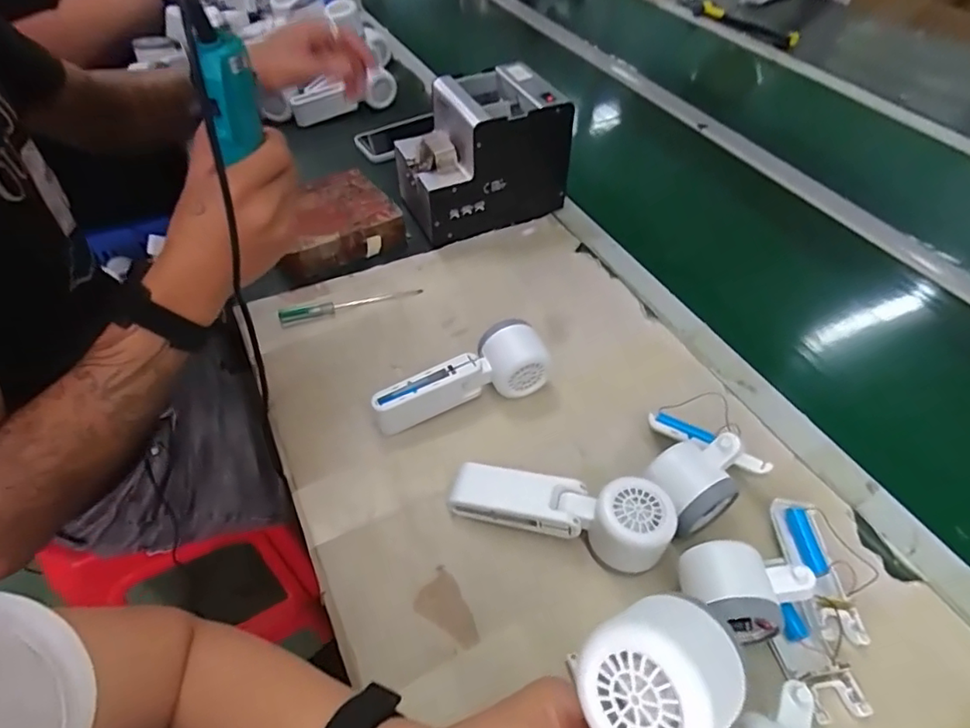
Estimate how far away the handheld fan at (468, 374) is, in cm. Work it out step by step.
Opposite edges: (381, 432), (543, 341)
Real size across the view ≈ 16.8 cm
Size in pixels = √((543 − 381)² + (432 − 341)²) = 186 px
Focal length ≈ 560 px
Distance from the camera = focal length × real size ÷ size in pixels = 560 × 16.8 ÷ 186 = 50.6 cm
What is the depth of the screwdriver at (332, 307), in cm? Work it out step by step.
Opposite edges: (280, 323), (422, 289)
Real size across the view ≈ 15.8 cm
Size in pixels = √((422 − 280)² + (323 − 289)²) = 146 px
Distance from the camera = focal length × real size ÷ size in pixels = 560 × 15.8 ÷ 146 = 60.6 cm
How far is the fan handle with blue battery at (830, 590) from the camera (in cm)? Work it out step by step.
Opposite edges: (792, 501), (852, 643)
Real size across the view ≈ 11.5 cm
Size in pixels = √((852 − 792)² + (643 − 501)²) = 154 px
Distance from the camera = focal length × real size ÷ size in pixels = 560 × 11.5 ÷ 154 = 41.8 cm
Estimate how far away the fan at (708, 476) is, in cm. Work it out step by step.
Opposite edges: (645, 471), (770, 471)
Real size across the view ≈ 10.1 cm
Size in pixels = 770 − 645 = 125 px
Distance from the camera = focal length × real size ÷ size in pixels = 560 × 10.1 ÷ 125 = 45.2 cm
